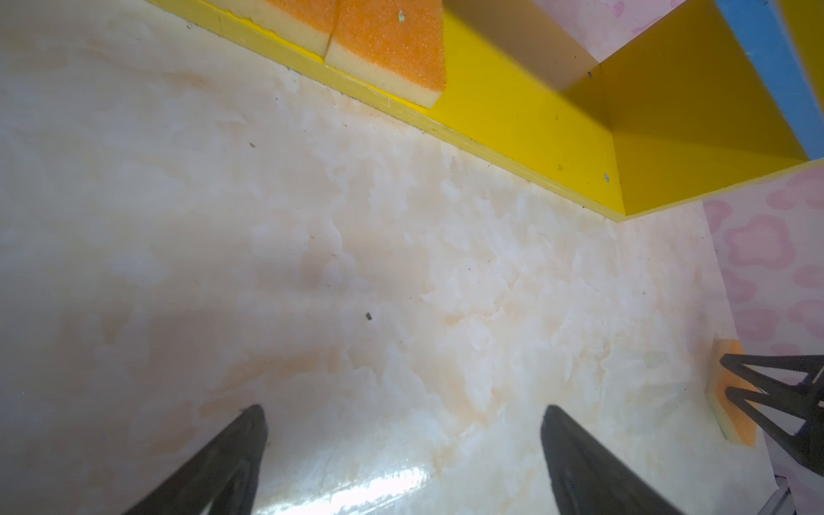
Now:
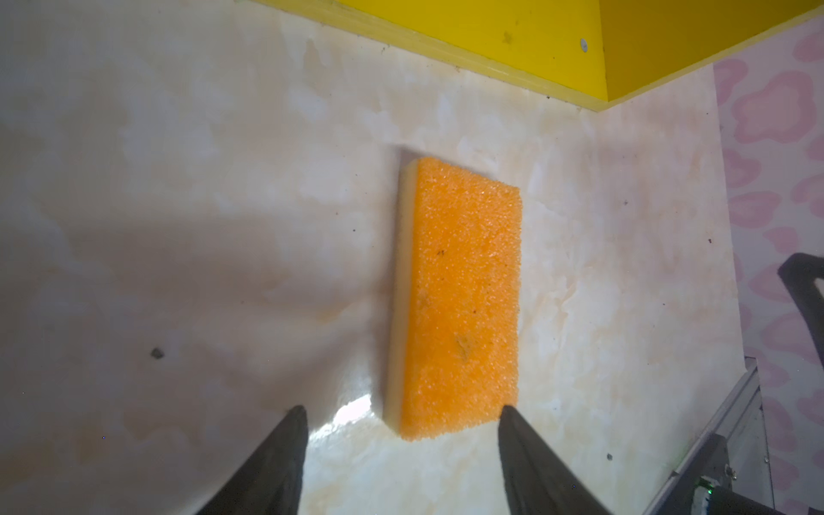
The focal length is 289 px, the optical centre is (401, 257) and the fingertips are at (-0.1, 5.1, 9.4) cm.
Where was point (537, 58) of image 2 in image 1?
[578, 181]
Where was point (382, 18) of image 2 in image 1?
[494, 149]
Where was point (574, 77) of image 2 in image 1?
[602, 196]
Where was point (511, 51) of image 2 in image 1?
[562, 175]
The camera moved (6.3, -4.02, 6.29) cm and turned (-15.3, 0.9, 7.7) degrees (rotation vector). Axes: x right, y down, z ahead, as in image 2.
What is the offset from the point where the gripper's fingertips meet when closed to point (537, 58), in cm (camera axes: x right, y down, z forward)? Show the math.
In image 1: (578, 181)
Lens distortion: small
Without the rotation = (578, 181) rotated by (15.3, -0.9, -7.7) degrees = (575, 64)
Parallax in x = 575 - 537 = 38 px
Pixels from centre = 575 - 401 = 174 px
Depth = (focal length * move right - pixels from centre * move ahead) / parallax = (289 * 6.3 - 174 * 6.29) / 38 = (1820.7 - 1094.46) / 38 = 726.24 / 38 = 19.1 cm
Right of the camera ~ 9.1 cm
Down from the camera ~ -12.3 cm
Offset = (right, down, depth) - fingertips = (9.1, -12.3, 19.1) - (-0.1, 5.1, 9.4) = (9.2, -17.4, 9.7) cm
Between the fingers? no
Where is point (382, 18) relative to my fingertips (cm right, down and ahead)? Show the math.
In image 1: (494, 149)
Lens distortion: small
Without the rotation = (494, 149) rotated by (15.3, -0.9, -7.7) degrees = (480, 36)
Parallax in x = 480 - 382 = 98 px
Pixels from centre = 480 - 401 = 79 px
Depth = (focal length * move right - pixels from centre * move ahead) / parallax = (289 * 6.3 - 79 * 6.29) / 98 = (1820.7 - 496.91) / 98 = 1323.79 / 98 = 13.5 cm
Right of the camera ~ -0.9 cm
Down from the camera ~ -10.5 cm
Offset = (right, down, depth) - fingertips = (-0.9, -10.5, 13.5) - (-0.1, 5.1, 9.4) = (-0.8, -15.6, 4.1) cm
Between the fingers? no
